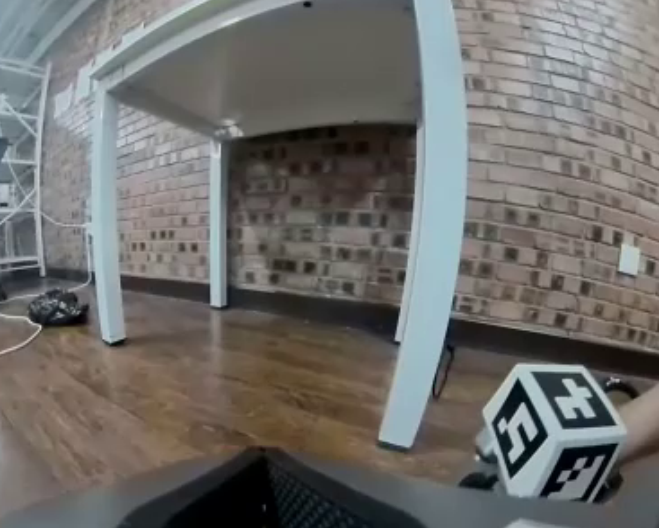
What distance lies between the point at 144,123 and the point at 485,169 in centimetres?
153.3

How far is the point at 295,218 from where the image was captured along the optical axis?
101.0 cm

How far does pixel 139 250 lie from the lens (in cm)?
121.9

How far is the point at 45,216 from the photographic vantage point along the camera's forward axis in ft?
4.86

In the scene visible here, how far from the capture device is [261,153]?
102.3 centimetres

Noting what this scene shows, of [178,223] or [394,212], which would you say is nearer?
[394,212]

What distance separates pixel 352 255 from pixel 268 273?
0.33 meters

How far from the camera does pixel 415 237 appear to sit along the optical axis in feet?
2.68

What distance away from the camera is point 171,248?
3.815 feet

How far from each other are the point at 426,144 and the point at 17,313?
1493mm

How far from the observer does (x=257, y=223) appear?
3.434ft

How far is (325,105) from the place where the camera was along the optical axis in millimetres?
805

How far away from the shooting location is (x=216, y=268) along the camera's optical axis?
3.361ft

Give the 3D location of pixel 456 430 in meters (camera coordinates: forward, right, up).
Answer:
(0.421, 0.240, -0.279)

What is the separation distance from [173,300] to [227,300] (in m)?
0.29

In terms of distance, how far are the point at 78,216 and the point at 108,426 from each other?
184.3cm

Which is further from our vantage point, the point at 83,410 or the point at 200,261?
the point at 200,261

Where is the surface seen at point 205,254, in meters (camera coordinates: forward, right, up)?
(1.115, -0.539, 0.057)

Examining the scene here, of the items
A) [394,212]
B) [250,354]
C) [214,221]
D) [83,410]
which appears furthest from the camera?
[214,221]

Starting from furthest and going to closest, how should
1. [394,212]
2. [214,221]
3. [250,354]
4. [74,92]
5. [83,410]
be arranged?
1. [74,92]
2. [214,221]
3. [394,212]
4. [250,354]
5. [83,410]

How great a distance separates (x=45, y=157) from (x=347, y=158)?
8.143ft

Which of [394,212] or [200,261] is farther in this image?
[200,261]

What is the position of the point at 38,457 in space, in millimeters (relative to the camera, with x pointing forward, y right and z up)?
(166, -377, -248)
